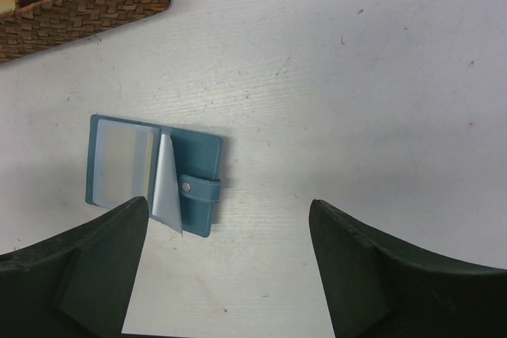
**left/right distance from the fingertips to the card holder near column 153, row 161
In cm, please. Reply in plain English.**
The TCP must translate sideways to align with the card holder near column 153, row 161, by 8.0cm to the left.

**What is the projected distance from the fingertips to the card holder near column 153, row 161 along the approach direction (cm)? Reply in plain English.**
Along the gripper's pointing direction, the card holder near column 153, row 161 lies ahead of the fingertips by 13.0cm.

